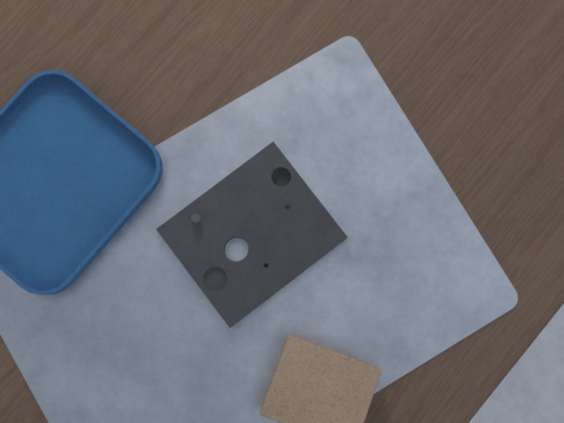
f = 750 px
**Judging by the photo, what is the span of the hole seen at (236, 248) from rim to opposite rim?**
2.8 cm

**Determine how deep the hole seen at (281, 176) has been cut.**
1.0 cm

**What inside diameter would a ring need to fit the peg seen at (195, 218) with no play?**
1.0 cm

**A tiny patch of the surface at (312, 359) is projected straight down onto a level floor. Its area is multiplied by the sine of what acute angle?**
90°

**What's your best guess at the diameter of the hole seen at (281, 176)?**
2.3 cm

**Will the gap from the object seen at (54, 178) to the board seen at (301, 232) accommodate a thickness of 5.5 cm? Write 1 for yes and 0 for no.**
0

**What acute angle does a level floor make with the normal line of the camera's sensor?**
83°

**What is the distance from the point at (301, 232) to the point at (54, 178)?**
30.0 cm

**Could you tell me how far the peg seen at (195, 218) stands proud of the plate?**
1.3 cm

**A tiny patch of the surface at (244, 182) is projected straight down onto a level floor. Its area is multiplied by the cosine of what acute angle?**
0°

